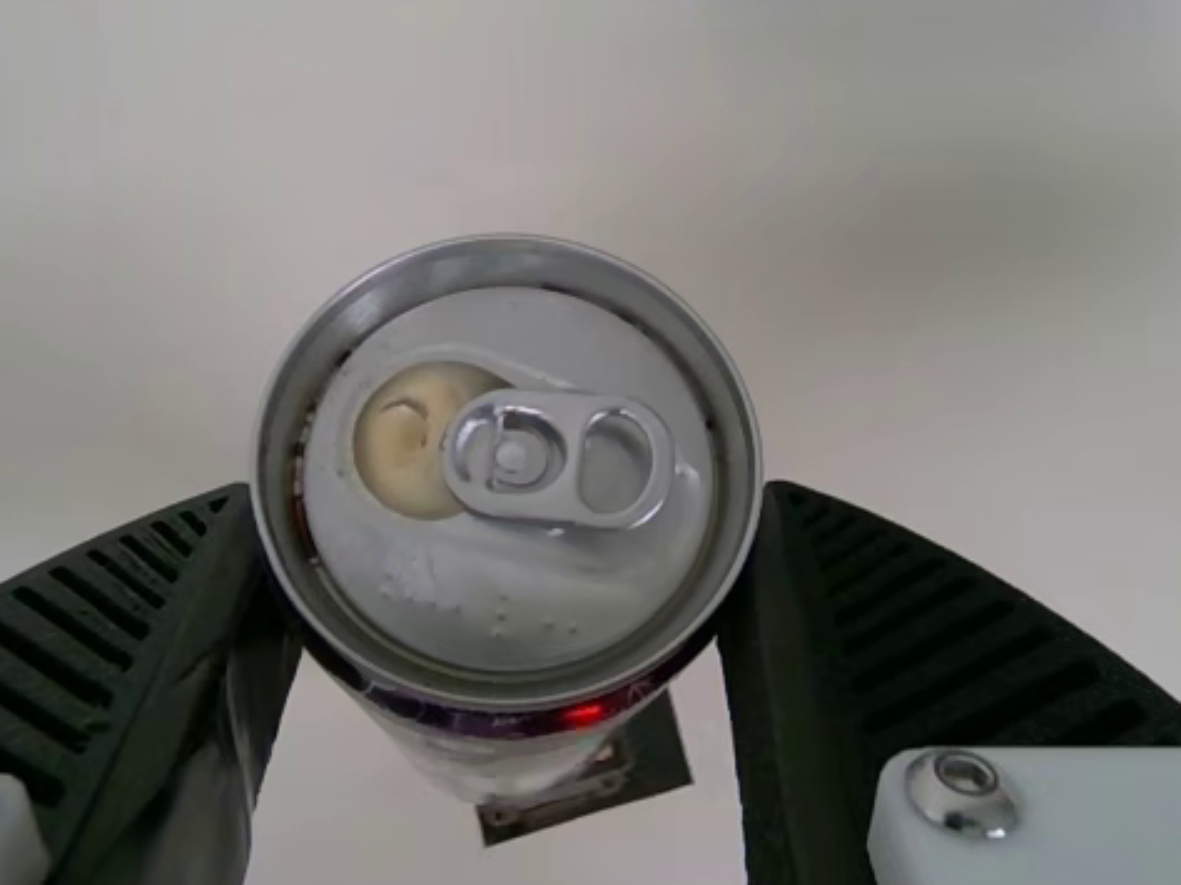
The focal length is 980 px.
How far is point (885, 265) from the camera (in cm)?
39.8
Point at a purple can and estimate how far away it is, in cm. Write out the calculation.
Pixel: (509, 502)
Opposite edges: (322, 663), (689, 307)
Span in the image = √((689 − 322)² + (663 − 307)²) = 511 px
True span ≈ 5.9 cm
Distance from the camera = focal length × true span / span in the image = 980 × 5.9 / 511 = 11.3 cm
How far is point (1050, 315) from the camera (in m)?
0.406
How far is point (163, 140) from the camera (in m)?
0.356
